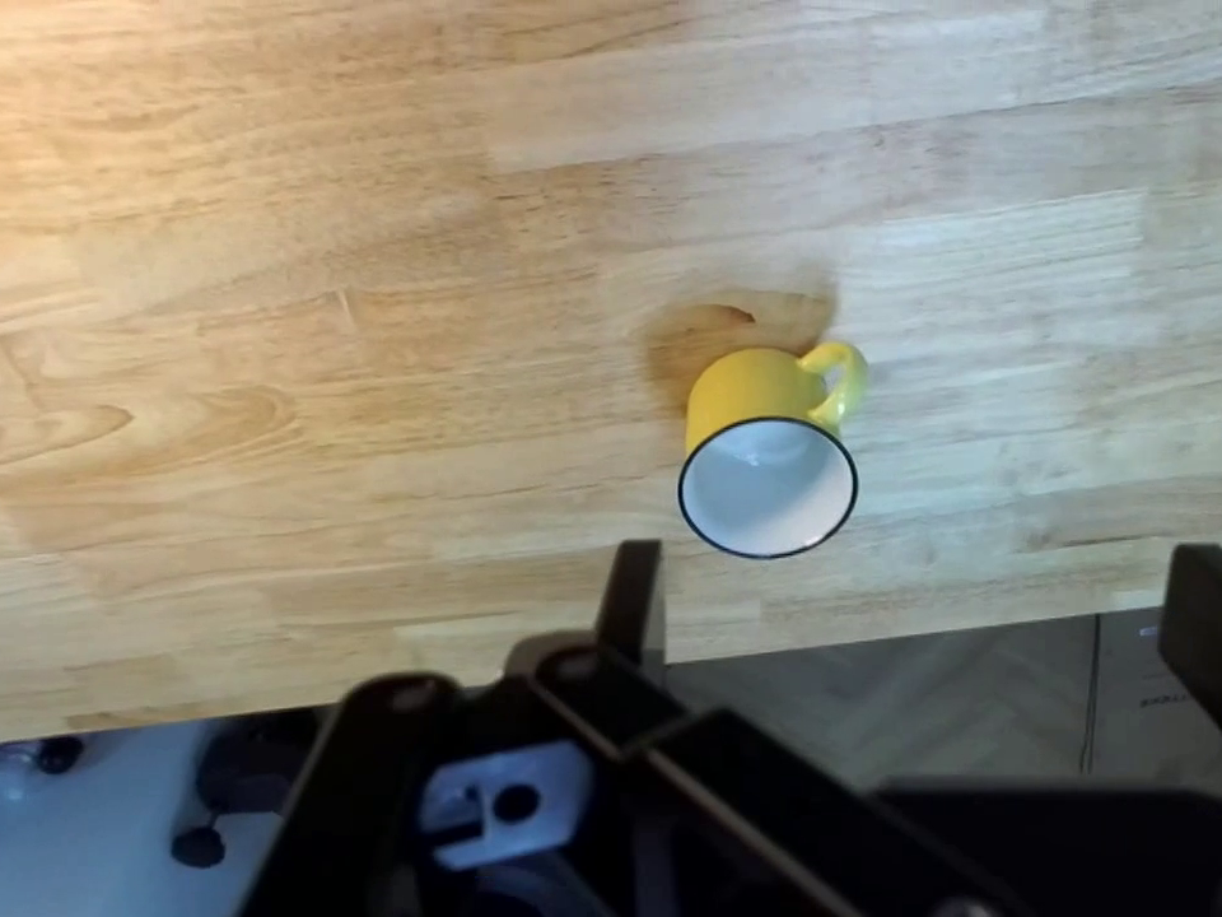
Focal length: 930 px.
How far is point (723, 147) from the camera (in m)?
0.476
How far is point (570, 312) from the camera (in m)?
0.526
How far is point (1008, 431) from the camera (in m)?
0.589
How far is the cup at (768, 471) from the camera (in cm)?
52.3
